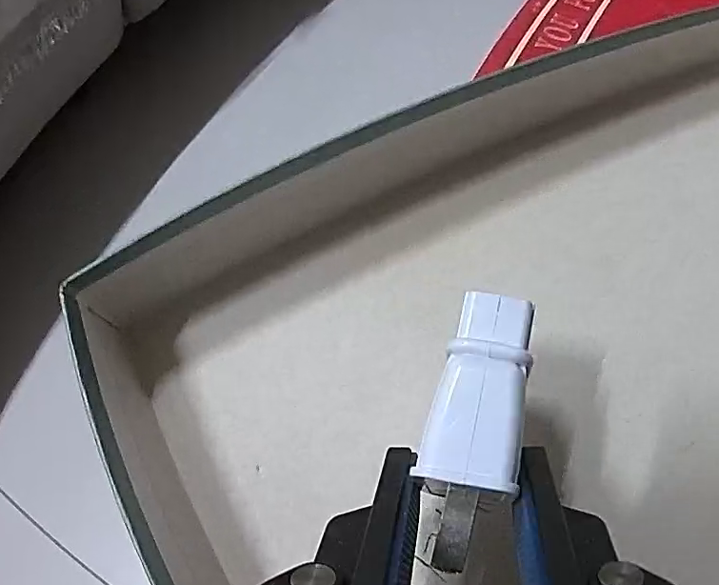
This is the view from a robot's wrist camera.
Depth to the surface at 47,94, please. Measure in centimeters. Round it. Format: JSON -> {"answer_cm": 66}
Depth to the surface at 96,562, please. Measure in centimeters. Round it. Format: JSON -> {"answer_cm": 57}
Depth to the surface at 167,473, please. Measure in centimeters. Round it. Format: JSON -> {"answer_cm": 15}
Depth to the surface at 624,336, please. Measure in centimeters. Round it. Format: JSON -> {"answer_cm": 15}
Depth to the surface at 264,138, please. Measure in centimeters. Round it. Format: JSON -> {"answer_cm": 80}
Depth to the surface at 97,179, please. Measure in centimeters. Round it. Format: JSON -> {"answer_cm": 81}
